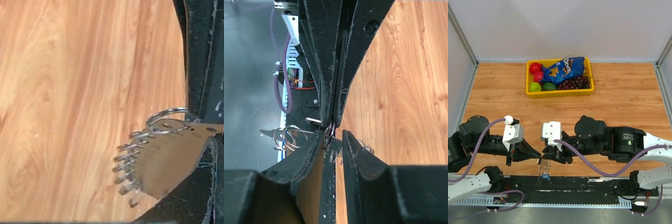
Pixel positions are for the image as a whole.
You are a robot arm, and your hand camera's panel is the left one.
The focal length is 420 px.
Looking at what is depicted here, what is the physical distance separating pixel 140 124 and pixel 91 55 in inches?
4.33

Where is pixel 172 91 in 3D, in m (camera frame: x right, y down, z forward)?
(0.073, -0.025, 0.508)

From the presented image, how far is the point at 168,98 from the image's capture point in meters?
0.505

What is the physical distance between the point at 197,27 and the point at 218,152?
0.125ft

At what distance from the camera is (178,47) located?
0.532m

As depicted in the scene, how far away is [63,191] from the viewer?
47.6 centimetres

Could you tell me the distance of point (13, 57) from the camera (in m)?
0.548

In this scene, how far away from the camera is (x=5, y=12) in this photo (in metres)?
0.575

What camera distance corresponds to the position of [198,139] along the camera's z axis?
0.156 m

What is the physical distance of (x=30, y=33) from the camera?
1.834 ft

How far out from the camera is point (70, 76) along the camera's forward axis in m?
0.530

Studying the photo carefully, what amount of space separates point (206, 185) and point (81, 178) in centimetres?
38.8

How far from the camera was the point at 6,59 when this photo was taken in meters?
0.547

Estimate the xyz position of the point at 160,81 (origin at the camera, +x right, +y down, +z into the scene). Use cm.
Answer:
(5.9, -3.7, 51.6)

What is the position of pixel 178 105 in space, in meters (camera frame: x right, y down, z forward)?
(0.079, -0.007, 0.500)

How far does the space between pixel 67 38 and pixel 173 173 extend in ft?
1.315

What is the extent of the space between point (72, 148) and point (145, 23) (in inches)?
7.22

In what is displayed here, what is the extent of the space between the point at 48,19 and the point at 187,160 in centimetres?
43.6
